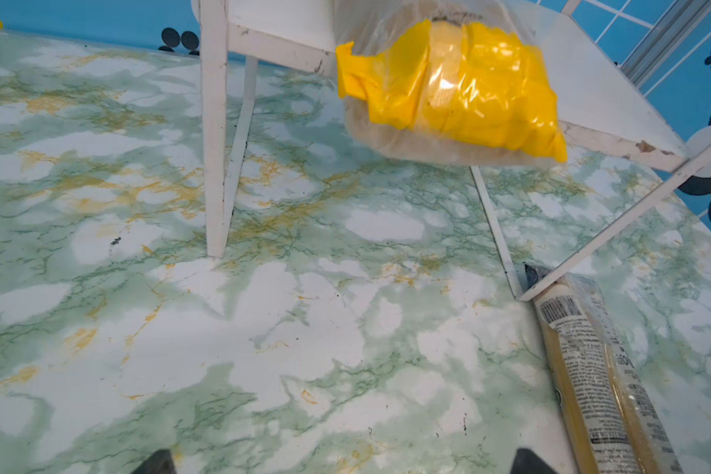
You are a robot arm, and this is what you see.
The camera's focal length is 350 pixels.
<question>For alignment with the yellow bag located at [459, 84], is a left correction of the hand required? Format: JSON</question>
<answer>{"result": false}</answer>
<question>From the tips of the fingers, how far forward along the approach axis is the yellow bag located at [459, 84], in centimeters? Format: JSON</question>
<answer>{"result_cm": 5.9}</answer>
